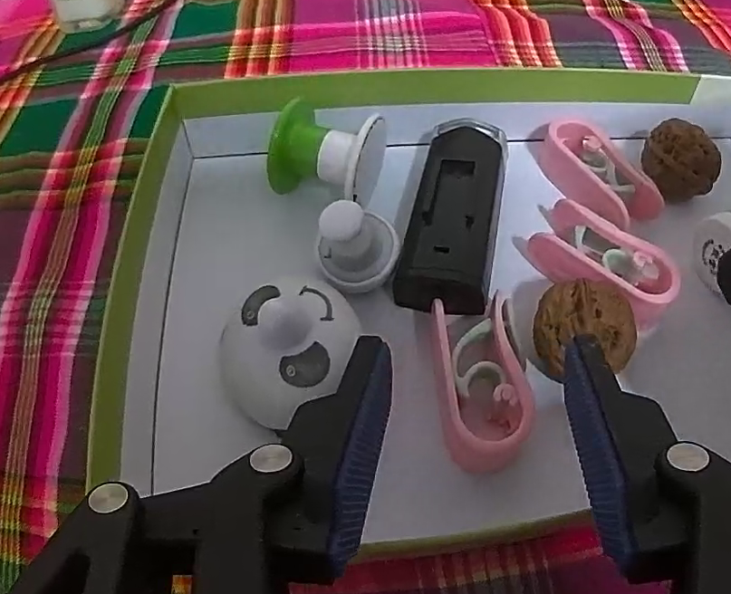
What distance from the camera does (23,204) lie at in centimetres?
19.5

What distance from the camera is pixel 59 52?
0.794 feet

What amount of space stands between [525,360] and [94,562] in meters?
0.124

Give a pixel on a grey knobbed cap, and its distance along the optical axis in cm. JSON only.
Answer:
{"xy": [355, 244], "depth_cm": 15.5}

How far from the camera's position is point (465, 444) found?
129 millimetres

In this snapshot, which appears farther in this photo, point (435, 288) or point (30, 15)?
point (30, 15)

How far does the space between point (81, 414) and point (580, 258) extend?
0.509 ft

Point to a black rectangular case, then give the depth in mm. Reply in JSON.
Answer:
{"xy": [452, 219], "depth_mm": 158}

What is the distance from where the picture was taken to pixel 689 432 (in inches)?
5.48

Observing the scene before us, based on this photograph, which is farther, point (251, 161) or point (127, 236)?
point (251, 161)

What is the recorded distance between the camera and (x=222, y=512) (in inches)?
2.94

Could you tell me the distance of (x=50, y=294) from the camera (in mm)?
172

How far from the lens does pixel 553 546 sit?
128mm

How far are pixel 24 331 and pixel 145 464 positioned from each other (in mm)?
72

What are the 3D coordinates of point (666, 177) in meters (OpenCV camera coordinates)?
(0.107, -0.041, 0.176)

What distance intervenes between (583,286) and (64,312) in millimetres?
161

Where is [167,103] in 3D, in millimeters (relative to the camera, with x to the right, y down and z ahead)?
(-68, -60, 169)

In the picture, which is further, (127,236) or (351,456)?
(127,236)

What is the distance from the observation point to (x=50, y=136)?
0.215m
